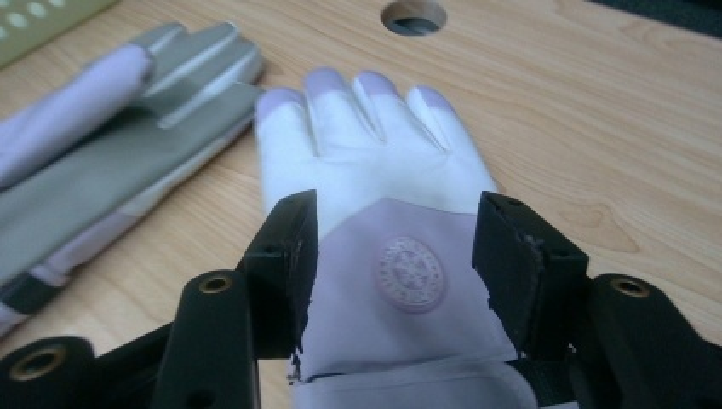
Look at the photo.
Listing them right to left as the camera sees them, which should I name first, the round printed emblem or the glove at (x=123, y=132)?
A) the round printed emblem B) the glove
A) the round printed emblem
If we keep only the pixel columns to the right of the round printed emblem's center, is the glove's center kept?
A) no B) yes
A) no
